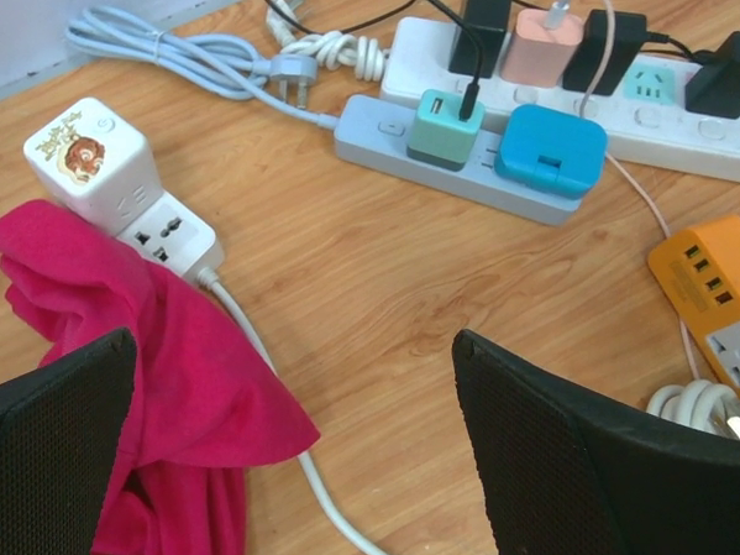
1. If someone who confuses left with right were asked to point at the object on the left here, which would they point at, the orange power strip near (729, 291) or the plug near (442, 137)? Return JSON.
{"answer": "the orange power strip"}
2. If a spotlight sweeping sideways lit the orange power strip near (729, 291) first and then the plug near (442, 137), which way was it moving, left or right? Return JSON.
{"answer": "left"}
